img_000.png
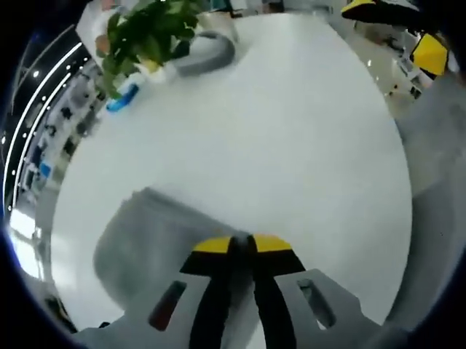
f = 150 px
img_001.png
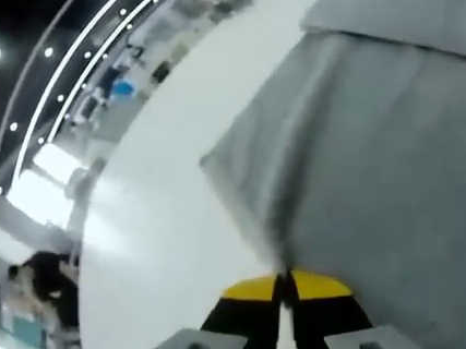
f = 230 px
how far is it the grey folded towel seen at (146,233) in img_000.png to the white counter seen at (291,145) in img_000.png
19.3 centimetres

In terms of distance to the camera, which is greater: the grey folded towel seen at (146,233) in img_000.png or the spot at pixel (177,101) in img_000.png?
The spot at pixel (177,101) in img_000.png

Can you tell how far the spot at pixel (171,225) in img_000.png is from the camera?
14.1 centimetres

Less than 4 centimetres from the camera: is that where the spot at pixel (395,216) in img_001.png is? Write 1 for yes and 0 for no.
0

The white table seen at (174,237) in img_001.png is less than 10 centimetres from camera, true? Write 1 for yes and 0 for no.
0

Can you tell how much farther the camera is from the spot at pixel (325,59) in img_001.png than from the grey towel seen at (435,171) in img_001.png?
9.7 centimetres

